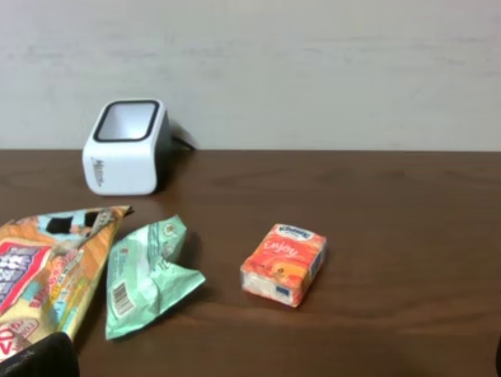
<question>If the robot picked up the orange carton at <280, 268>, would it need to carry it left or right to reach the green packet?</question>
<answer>Left</answer>
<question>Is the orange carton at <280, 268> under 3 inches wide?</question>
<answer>Yes</answer>
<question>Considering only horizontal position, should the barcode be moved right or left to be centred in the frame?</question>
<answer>Right</answer>
